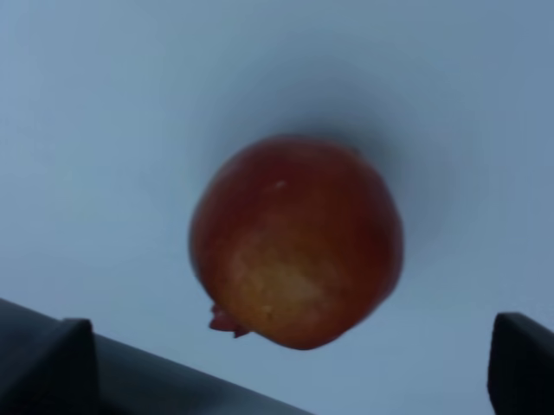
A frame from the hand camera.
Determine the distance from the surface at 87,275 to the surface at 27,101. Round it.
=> Looks like 8 centimetres.
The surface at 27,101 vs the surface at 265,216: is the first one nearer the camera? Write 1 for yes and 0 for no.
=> 0
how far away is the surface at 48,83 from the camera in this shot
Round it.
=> Roughly 21 centimetres from the viewpoint.
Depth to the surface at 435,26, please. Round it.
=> It's about 20 centimetres away.
